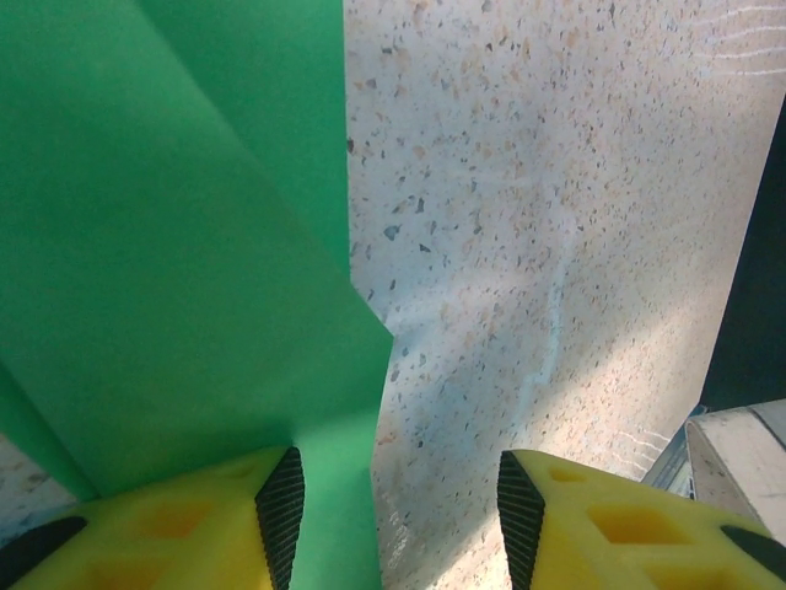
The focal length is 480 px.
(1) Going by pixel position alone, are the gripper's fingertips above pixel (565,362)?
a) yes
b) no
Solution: b
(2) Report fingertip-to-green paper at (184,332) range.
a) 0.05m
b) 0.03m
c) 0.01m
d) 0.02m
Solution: a
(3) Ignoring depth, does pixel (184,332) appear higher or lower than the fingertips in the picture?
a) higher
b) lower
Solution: a
